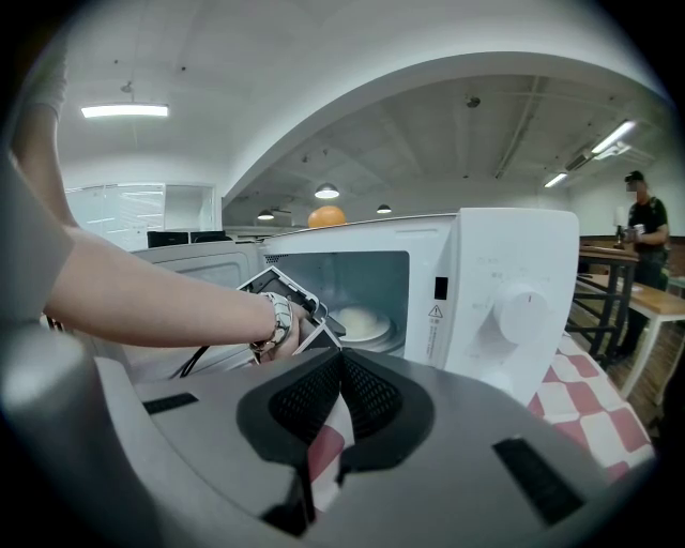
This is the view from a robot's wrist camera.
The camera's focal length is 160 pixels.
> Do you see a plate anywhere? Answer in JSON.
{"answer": true}
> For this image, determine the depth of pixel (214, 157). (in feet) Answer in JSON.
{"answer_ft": 6.8}
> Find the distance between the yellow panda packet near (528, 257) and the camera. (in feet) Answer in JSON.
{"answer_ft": null}
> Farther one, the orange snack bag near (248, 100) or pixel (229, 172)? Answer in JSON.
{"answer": null}
